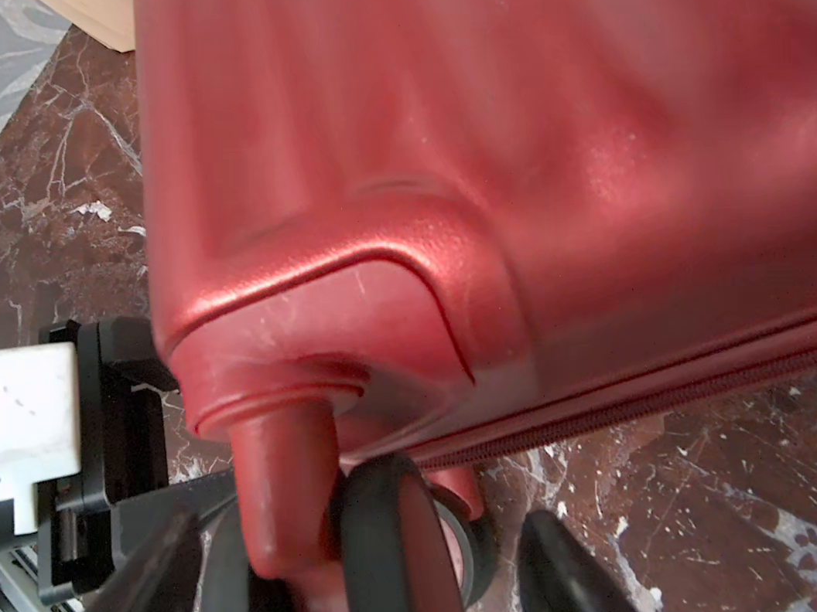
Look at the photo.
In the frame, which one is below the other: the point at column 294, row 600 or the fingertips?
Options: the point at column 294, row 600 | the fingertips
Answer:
the point at column 294, row 600
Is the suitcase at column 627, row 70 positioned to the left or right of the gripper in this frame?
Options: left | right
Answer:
right
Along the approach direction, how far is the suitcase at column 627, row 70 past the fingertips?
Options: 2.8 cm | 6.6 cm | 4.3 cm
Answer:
2.8 cm
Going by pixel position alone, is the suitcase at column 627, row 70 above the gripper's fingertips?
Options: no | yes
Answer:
yes
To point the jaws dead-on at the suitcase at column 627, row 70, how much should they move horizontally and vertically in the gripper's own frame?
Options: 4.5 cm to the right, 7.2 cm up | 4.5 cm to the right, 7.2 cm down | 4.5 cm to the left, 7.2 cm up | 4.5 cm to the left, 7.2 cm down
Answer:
4.5 cm to the right, 7.2 cm up
